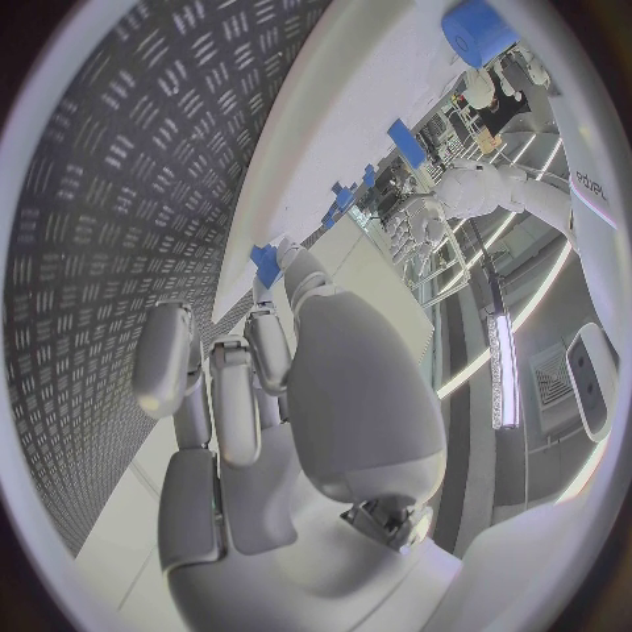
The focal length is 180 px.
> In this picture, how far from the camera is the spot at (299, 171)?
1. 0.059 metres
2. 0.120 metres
1
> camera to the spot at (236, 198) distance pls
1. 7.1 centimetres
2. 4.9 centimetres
1
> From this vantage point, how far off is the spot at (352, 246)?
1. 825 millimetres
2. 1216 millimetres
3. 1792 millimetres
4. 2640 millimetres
2
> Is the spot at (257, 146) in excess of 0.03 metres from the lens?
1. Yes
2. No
1
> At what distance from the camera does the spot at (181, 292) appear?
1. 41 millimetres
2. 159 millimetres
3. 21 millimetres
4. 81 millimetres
4
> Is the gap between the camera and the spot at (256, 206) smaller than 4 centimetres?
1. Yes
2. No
2
